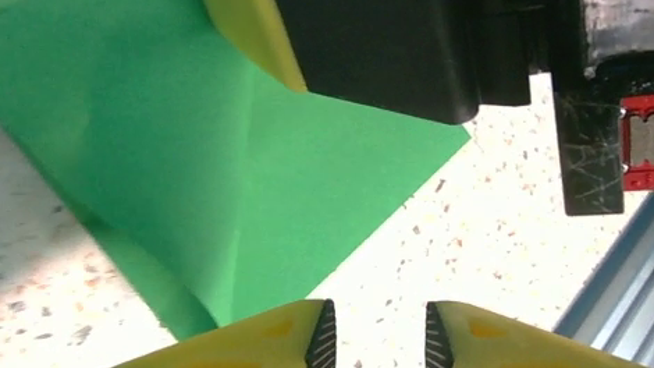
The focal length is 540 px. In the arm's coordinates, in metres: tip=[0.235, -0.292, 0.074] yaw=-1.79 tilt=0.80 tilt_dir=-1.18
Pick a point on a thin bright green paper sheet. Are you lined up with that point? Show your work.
Thin bright green paper sheet: at (226, 187)
Spot straight below the gripper: (227, 248)
Offset right in the picture: about -0.001 m
Offset up in the picture: about 0.016 m
Picture right, in the arm's axes = (cos(yaw), sin(yaw)) = (cos(-1.79), sin(-1.79)) = (-0.217, -0.976)
Picture up, in the arm's axes = (-sin(yaw), cos(yaw)) = (0.976, -0.217)
Move = offset right * picture right + offset up * picture up = -0.001 * (-0.217, -0.976) + 0.016 * (0.976, -0.217) = (0.016, -0.002) m
New position = tip + move = (0.235, -0.292) + (0.016, -0.002) = (0.251, -0.294) m
Distance to move = sqrt(0.016^2 + (-0.002)^2) = 0.016 m
Lined up (within 0.02 m)? 0.016 < 0.02, so yes
